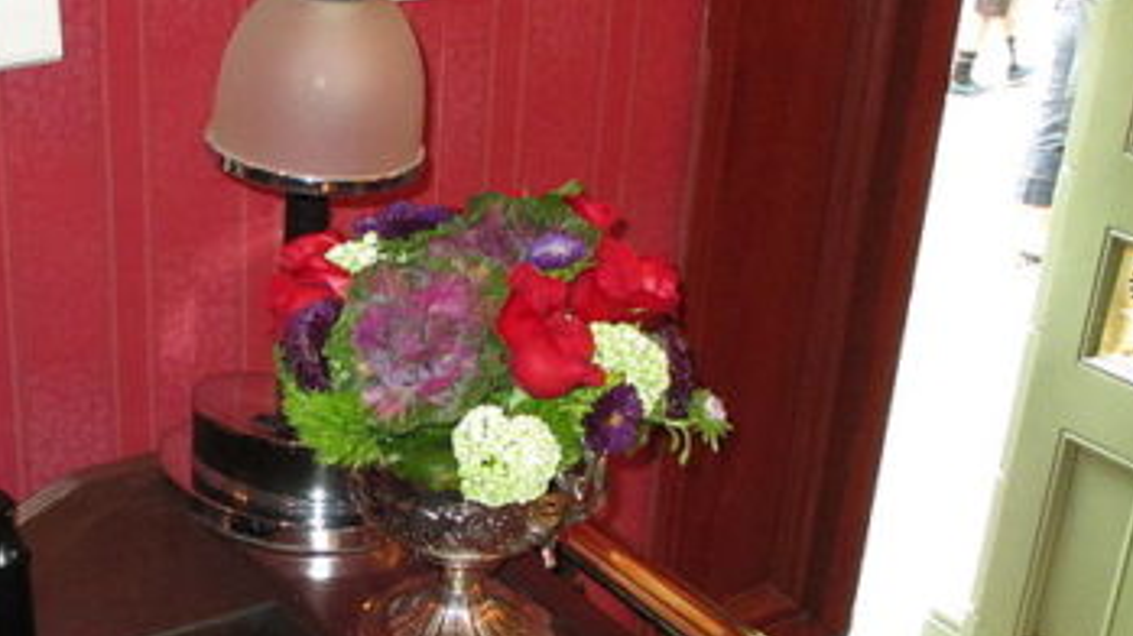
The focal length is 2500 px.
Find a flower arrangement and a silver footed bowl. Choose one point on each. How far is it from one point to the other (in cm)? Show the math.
Flower arrangement: pixel (485, 345), depth ≈ 142.0 cm
Silver footed bowl: pixel (462, 572), depth ≈ 155.7 cm
Difference across the image ≈ 13.6 cm
Depth difference = 155.7 - 142.0 = 13.7 cm
Distance = √(difference across the image² + depth difference²) = √(13.6² + 13.7²) = 19.3 cm
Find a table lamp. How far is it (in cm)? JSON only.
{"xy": [306, 150], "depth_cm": 154.0}
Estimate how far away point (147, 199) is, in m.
1.743
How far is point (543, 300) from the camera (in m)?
1.416
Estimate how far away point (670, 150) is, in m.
1.985
